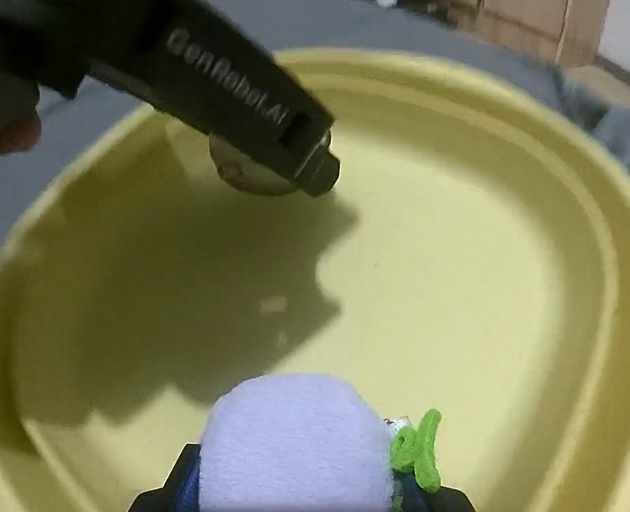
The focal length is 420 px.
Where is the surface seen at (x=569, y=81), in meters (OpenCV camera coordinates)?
(0.206, -0.156, 0.282)

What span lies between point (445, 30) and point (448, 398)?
391 millimetres

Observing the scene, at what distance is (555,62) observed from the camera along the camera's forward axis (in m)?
1.321

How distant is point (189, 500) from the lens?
0.261 ft

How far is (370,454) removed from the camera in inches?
3.81

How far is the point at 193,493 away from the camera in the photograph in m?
0.083

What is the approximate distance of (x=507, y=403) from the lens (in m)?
0.142

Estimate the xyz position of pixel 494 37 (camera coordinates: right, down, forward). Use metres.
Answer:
(0.729, -0.940, 1.466)

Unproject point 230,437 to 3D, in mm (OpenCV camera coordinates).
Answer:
(-21, 45, 97)

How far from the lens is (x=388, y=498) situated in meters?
0.090

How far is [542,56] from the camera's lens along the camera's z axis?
135.0 cm

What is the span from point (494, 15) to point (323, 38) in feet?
4.759

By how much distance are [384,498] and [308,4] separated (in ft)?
1.831

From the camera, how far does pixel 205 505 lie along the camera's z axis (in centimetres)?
8.5

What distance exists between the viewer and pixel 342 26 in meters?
0.421
